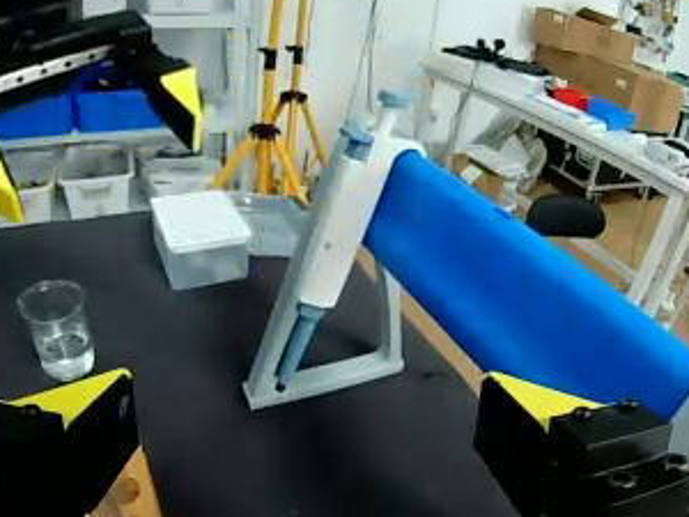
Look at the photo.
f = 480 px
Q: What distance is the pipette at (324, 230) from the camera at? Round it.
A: Approximately 0.30 m
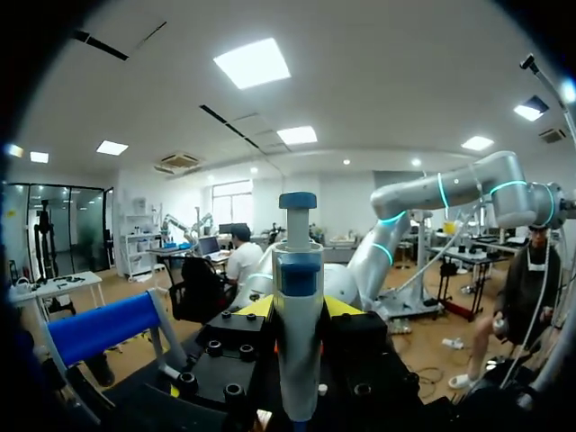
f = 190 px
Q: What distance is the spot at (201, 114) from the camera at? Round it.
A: Approximately 2.00 m
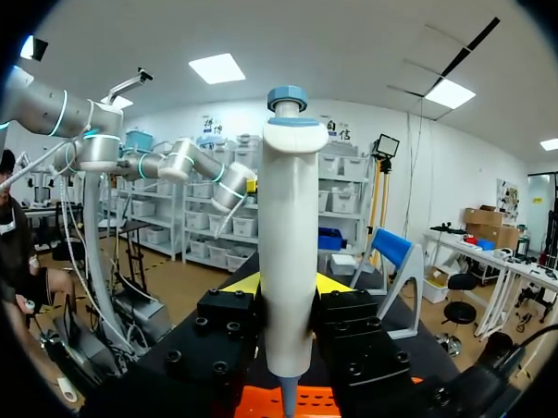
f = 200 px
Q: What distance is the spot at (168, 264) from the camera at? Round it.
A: Approximately 2.36 m
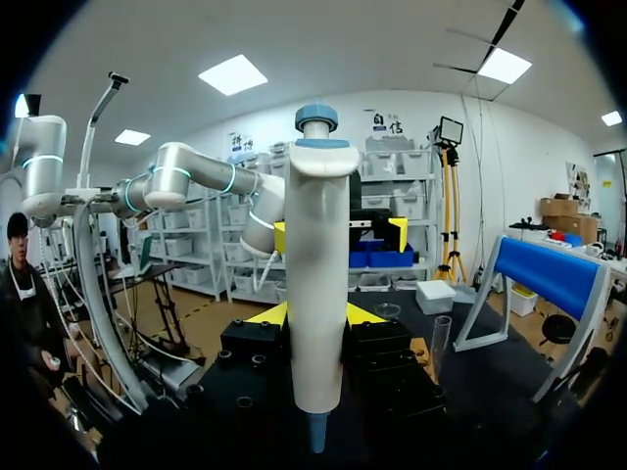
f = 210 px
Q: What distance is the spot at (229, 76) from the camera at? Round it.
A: Approximately 1.64 m
